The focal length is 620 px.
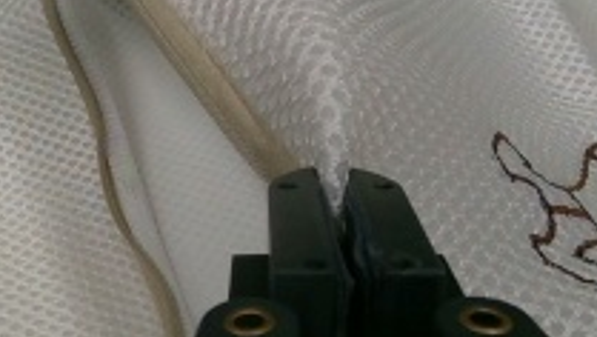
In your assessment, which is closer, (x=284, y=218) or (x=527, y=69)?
(x=284, y=218)

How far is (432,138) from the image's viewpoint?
0.549 feet

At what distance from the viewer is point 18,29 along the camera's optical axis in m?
0.237

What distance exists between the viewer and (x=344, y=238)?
0.094 m

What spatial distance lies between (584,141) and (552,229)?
0.050 m

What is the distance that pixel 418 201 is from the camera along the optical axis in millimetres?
151

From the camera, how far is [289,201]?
93mm

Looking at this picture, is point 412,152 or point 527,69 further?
point 527,69

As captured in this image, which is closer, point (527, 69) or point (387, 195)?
point (387, 195)

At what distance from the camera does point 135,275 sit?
0.618ft

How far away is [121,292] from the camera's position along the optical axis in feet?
0.605

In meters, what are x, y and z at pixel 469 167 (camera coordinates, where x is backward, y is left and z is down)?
(-0.172, -0.047, 0.000)

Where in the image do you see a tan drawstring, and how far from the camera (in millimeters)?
[104, 164], 206 millimeters

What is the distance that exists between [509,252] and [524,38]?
0.318 feet

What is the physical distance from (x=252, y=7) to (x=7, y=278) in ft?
0.355

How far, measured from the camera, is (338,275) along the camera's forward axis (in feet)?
0.250

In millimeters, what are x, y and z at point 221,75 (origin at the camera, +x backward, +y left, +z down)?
(-150, 19, -22)

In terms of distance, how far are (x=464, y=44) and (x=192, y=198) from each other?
0.101 meters

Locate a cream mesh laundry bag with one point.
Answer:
(532, 18)
